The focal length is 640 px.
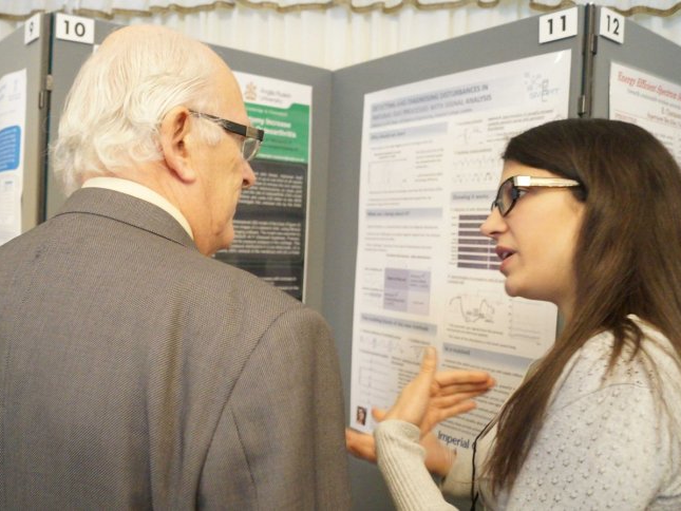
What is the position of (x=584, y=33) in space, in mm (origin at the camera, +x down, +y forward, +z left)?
(-418, 1193, -458)

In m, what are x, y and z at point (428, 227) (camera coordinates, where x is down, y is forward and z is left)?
(-0.07, 1.49, -0.20)

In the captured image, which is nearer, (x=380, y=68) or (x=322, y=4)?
(x=380, y=68)

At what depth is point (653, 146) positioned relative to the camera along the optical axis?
3.13ft

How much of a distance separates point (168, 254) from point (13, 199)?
3.11ft

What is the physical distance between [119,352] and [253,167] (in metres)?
1.01

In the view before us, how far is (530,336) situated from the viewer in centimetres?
129

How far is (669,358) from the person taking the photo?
78 centimetres

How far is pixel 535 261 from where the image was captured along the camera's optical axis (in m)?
1.00

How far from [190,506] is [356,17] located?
206 cm

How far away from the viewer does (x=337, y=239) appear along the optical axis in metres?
1.76

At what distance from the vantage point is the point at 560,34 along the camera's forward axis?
122 centimetres

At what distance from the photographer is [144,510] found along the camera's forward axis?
705 millimetres

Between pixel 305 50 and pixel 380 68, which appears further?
pixel 305 50

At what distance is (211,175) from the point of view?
900mm

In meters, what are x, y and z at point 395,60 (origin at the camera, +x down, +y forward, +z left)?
(-0.48, 1.58, -0.14)

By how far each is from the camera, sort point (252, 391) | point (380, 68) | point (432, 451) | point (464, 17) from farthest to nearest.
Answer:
1. point (464, 17)
2. point (380, 68)
3. point (432, 451)
4. point (252, 391)

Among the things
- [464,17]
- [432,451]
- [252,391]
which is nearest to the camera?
[252,391]

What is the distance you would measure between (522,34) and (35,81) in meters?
1.05

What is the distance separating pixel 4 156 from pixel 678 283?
146cm

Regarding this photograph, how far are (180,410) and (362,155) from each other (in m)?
1.09

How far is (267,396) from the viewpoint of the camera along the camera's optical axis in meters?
0.67

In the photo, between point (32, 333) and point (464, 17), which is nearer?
point (32, 333)
